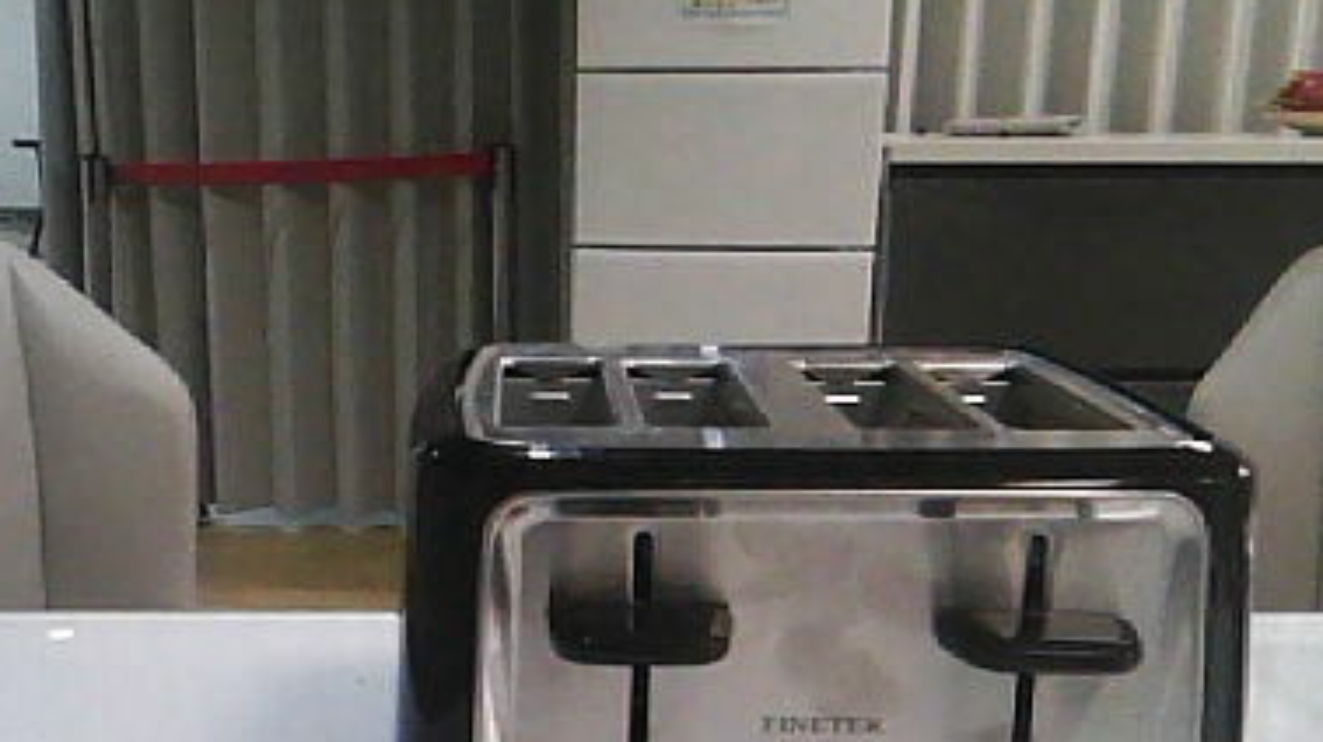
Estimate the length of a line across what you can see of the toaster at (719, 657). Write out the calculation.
Real size ≈ 24.9 cm
Edges: (405, 645), (1241, 677)
Size in pixels = √((1241 − 405)² + (677 − 645)²) = 837 px
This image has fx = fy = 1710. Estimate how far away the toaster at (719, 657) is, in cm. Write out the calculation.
Depth = focal length × real size / size in pixels = 1710 × 24.9 / 837 = 50.9 cm
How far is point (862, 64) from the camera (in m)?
3.248
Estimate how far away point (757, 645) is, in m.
0.514
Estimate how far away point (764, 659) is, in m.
0.515
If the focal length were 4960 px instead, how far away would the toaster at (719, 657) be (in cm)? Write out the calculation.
Depth = focal length × real size / size in pixels = 4960 × 24.9 / 837 = 147.6 cm
